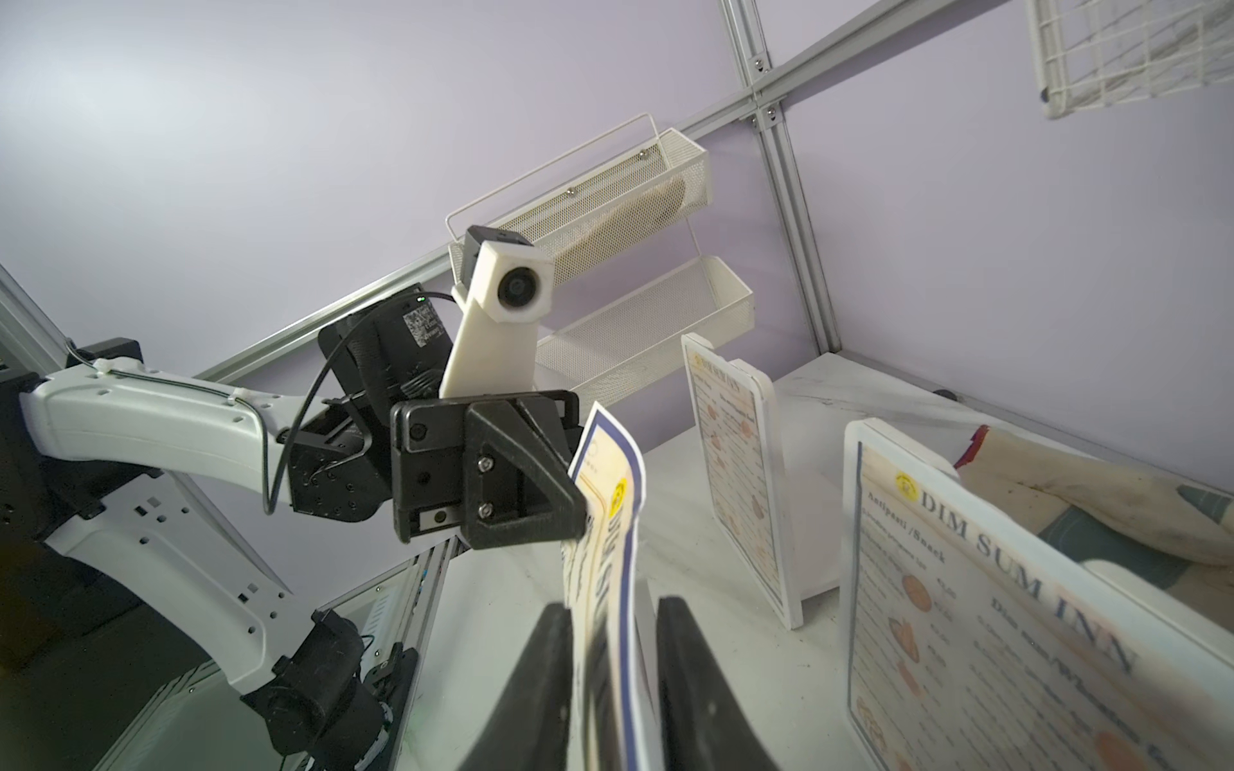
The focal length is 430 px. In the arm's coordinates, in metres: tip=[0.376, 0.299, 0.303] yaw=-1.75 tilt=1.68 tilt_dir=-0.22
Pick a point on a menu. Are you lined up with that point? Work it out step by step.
Menu: at (996, 676)
Spot straight below the gripper: (614, 627)
Offset right in the picture ≈ 0.109 m
Offset up in the picture ≈ 0.051 m, ignoring height (the point only appears below the landing spot because of the viewpoint)
Picture right, in the arm's axes = (cos(yaw), sin(yaw)) = (cos(-1.75), sin(-1.75)) = (-0.178, -0.984)
Picture up, in the arm's axes = (-sin(yaw), cos(yaw)) = (0.984, -0.178)
Move = offset right * picture right + offset up * picture up = 0.109 * (-0.178, -0.984) + 0.051 * (0.984, -0.178) = (0.031, -0.116) m
Target = tip + move = (0.376, 0.299) + (0.031, -0.116) = (0.407, 0.183) m
Distance to move = sqrt(0.031^2 + (-0.116)^2) = 0.120 m
Lined up (within 0.02 m)? 0.120 >= 0.02, so no
